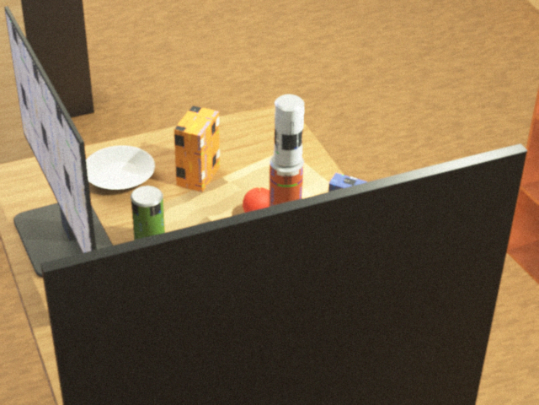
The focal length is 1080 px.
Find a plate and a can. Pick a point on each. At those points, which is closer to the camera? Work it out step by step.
Plate: pixel (120, 167), depth ≈ 248.5 cm
Can: pixel (288, 130), depth ≈ 200.1 cm
Depths: 200.1 < 248.5
Answer: can
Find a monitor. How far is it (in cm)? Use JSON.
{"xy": [56, 163], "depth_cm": 212.2}
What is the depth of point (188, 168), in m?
2.40
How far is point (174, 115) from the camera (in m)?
3.91
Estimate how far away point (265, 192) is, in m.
2.32
